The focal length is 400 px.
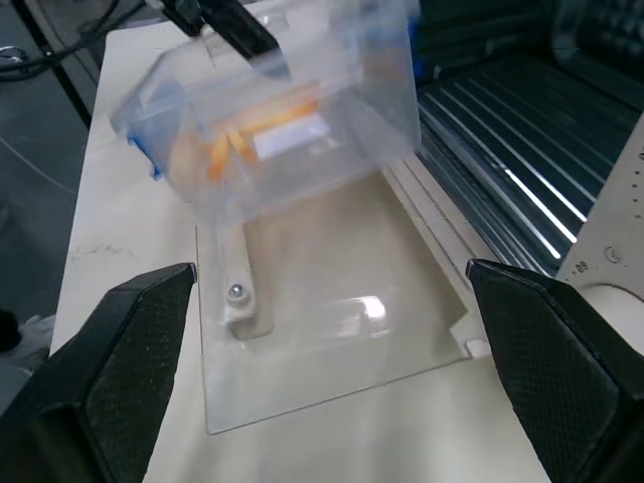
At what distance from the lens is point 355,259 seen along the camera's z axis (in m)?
0.264

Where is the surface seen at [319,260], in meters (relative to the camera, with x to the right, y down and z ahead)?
(0.003, 0.013, 0.266)

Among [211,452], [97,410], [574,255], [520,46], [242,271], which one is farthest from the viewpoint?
[520,46]

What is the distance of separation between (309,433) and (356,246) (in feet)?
0.407

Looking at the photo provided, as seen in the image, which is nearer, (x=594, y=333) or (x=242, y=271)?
(x=594, y=333)

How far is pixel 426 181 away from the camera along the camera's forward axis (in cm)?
27.9

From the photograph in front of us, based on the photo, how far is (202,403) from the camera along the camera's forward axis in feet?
0.682

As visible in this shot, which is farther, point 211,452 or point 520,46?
point 520,46

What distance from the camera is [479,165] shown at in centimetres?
28.6

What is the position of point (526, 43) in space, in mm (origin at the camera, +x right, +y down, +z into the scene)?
(196, -181, 363)

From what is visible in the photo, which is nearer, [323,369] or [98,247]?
[323,369]

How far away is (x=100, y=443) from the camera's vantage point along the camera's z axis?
0.057 metres

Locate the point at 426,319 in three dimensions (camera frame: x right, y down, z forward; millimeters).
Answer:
(63, 45, 226)

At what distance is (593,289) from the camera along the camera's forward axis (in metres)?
0.136

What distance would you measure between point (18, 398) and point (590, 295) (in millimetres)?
158

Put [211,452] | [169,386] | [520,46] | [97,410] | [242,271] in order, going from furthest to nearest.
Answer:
[520,46] → [242,271] → [211,452] → [169,386] → [97,410]

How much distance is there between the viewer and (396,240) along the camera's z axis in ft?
0.891

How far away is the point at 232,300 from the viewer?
0.238 meters

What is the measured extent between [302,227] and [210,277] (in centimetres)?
7.3

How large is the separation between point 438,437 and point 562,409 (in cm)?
13.4

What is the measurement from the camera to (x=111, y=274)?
0.926 ft

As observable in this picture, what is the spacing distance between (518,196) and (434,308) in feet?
0.328

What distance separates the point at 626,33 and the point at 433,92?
158mm
